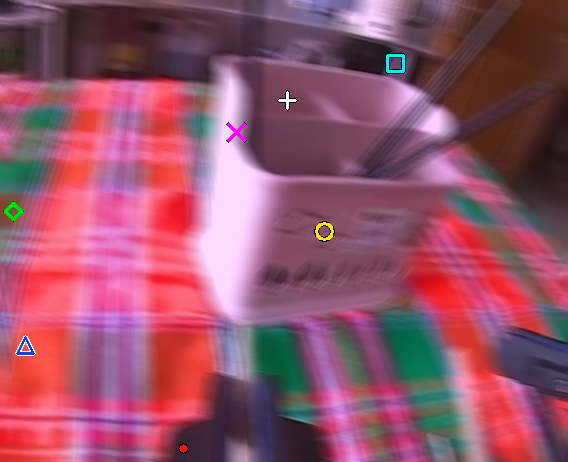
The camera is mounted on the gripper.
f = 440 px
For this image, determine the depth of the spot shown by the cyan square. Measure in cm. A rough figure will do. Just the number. 129
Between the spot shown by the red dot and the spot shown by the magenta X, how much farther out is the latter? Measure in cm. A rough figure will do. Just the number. 15
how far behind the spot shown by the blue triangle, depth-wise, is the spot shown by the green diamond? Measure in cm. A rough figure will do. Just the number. 8
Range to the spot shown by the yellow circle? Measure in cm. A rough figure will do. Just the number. 25
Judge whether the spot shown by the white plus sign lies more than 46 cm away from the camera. no
